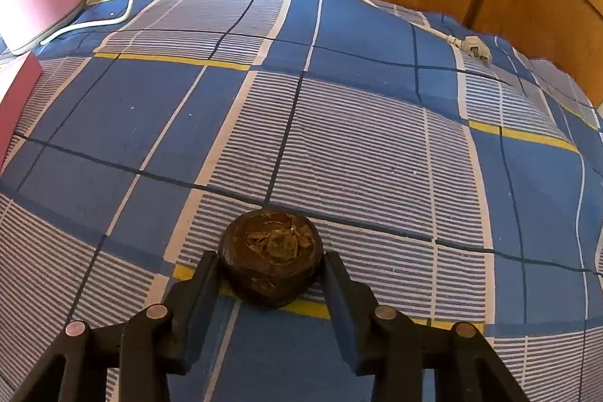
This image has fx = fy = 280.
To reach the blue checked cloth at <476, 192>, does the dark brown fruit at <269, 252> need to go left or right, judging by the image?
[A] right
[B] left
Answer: [A]
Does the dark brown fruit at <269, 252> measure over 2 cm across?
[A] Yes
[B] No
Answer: [A]
